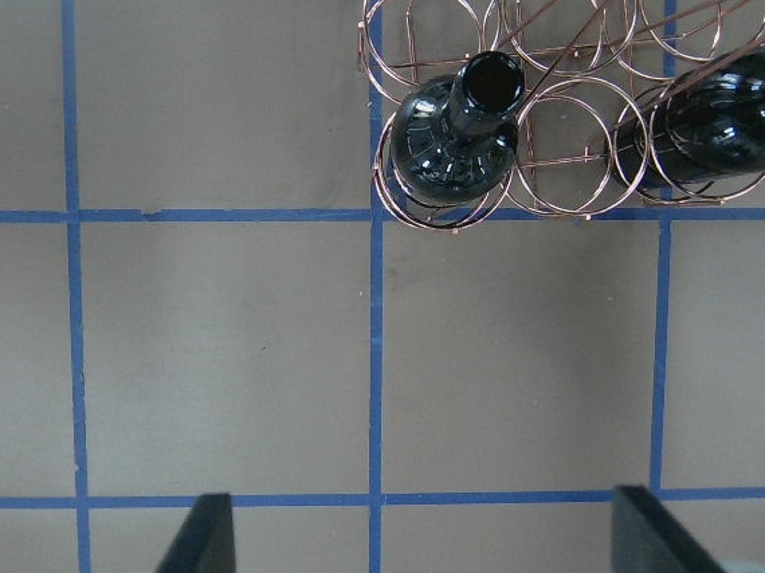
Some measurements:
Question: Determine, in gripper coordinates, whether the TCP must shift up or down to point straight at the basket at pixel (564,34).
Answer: up

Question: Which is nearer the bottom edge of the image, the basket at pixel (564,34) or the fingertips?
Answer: the fingertips

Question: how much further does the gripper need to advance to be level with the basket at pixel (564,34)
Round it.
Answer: around 36 cm

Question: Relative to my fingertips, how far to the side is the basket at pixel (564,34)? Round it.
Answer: right: 14 cm

